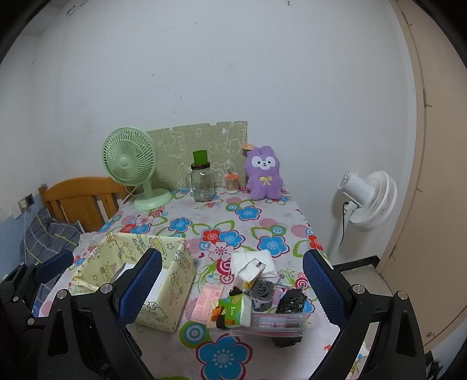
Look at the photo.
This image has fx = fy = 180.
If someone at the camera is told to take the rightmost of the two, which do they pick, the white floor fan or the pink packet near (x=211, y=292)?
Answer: the white floor fan
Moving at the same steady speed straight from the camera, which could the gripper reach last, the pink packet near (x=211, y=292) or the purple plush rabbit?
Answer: the purple plush rabbit
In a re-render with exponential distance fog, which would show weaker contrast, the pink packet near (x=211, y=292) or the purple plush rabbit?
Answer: the purple plush rabbit
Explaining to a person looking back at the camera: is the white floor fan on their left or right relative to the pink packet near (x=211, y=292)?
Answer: left
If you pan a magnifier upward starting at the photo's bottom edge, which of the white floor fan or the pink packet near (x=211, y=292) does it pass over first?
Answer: the pink packet
